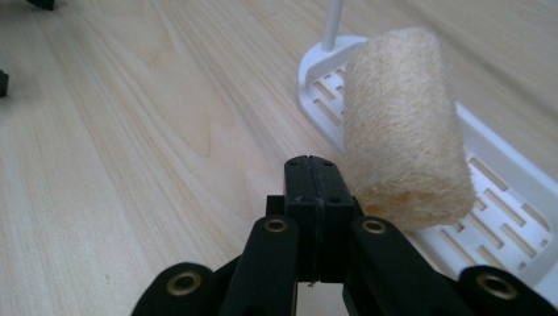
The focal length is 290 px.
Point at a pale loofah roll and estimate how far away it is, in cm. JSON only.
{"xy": [407, 174], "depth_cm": 10.3}
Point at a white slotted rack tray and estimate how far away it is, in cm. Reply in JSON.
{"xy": [503, 238], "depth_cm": 13.5}
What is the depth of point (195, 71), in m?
0.18
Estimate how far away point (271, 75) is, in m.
0.18
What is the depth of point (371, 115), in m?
0.12
